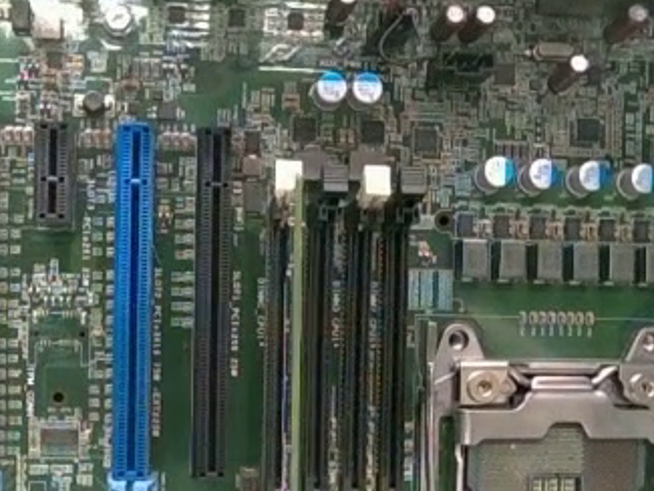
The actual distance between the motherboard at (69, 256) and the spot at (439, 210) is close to 3.9 in.
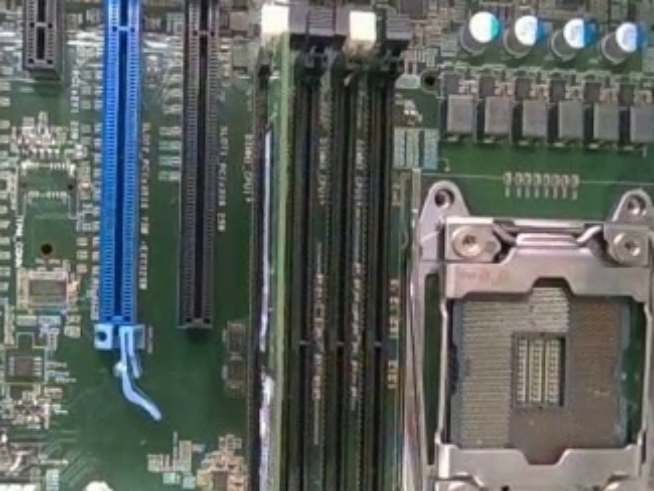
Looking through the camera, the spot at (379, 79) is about 8.6 in away.
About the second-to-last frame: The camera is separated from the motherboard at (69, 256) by 8.0 in.
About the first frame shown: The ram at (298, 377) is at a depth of 8.1 in.
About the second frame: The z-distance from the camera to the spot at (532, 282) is 8.6 in.
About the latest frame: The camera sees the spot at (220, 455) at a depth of 8.2 in.
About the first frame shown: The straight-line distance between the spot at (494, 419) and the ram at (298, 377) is 2.1 in.
